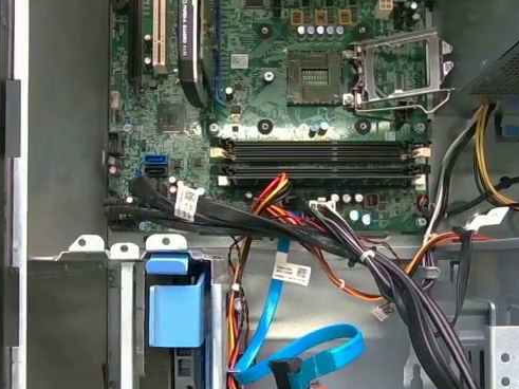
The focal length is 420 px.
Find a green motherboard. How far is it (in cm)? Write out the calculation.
Location: (273, 113)
Endpoints: (110, 109), (423, 112)
Size in the image = √((423 - 110)² + (112 - 109)²) = 313 px
Real size ≈ 24.0 cm
Depth = focal length · real size / size in the image = 420 · 24.0 / 313 = 32.2 cm
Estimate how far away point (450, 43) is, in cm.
29.6
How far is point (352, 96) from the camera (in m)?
0.318
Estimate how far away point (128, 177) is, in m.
0.322
